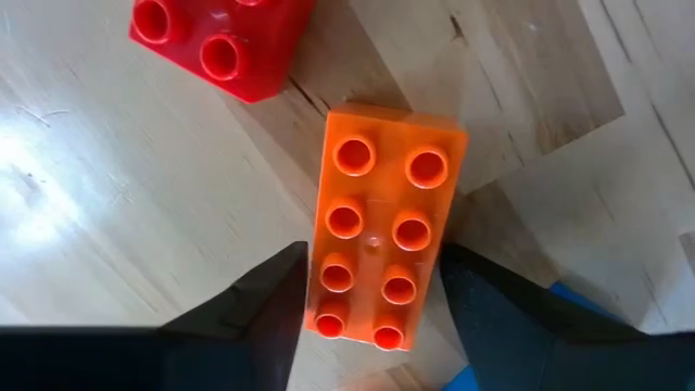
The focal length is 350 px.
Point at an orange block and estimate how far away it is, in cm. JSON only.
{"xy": [394, 151], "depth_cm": 8.3}
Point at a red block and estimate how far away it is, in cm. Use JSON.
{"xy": [230, 38], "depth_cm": 7.3}
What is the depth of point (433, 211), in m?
0.09
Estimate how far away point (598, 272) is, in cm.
10.8
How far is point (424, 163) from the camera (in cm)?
8.3
